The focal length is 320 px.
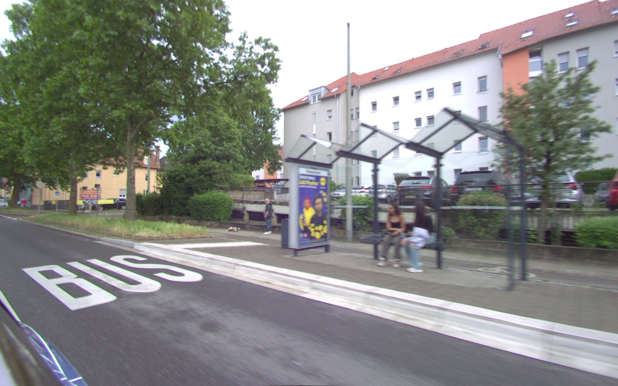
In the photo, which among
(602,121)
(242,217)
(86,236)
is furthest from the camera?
(242,217)

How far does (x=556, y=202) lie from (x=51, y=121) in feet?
82.5

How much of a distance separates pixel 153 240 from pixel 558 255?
1196 cm

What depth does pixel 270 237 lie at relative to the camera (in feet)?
45.5

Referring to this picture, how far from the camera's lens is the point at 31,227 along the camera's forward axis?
60.3 ft

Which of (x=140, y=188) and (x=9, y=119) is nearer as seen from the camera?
(x=9, y=119)

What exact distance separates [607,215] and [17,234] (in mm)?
22437

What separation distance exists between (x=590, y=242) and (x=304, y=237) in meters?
7.43

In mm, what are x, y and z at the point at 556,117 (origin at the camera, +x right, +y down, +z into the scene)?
(7527, -2154, 9583)

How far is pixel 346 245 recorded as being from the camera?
37.2 feet

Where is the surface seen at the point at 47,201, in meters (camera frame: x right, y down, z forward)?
(-40.75, 1.53, 50.94)

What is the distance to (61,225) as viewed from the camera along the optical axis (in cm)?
1739

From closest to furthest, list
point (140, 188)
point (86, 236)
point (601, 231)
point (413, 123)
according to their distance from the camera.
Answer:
1. point (601, 231)
2. point (86, 236)
3. point (413, 123)
4. point (140, 188)

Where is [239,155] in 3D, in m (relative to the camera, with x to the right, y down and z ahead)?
(-5.55, -3.07, 27.73)

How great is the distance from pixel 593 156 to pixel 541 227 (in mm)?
2360

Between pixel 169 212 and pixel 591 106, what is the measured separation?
24.6 meters

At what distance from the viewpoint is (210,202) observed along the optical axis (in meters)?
19.5

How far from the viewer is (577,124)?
851 cm

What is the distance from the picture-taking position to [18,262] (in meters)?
7.67

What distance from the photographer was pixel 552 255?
8562 mm

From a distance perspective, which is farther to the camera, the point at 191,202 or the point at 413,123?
the point at 413,123

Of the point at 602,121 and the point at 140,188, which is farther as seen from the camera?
the point at 140,188

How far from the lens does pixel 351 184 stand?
12.4 m
